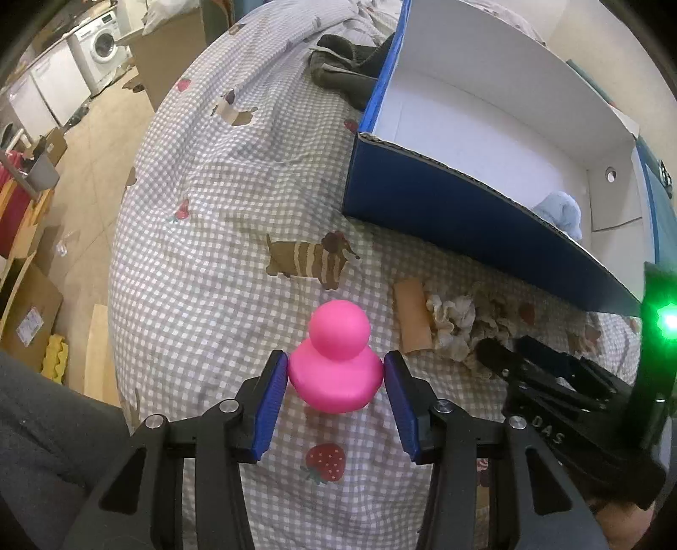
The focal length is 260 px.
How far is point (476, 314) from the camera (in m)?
0.181
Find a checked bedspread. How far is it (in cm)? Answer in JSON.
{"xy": [202, 236], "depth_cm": 18.1}
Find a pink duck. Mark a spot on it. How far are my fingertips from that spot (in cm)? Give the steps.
Where the fingertips would meet: pixel (335, 355), depth ≈ 13.1 cm
Pink duck: pixel (334, 372), depth ≈ 10.6 cm
Forward = object depth - fingertip depth = 10.6 - 13.1 = -2.5 cm
Right of the fingertips ≈ -0.1 cm
Down from the fingertips ≈ 0.1 cm
Straight-line distance = sqrt(forward^2 + right^2 + down^2) = sqrt((-2.5)^2 + (-0.1)^2 + 0.1^2) = 2.5 cm
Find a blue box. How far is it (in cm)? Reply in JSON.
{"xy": [444, 207], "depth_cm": 13.1}
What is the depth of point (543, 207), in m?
0.195
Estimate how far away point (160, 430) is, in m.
0.059
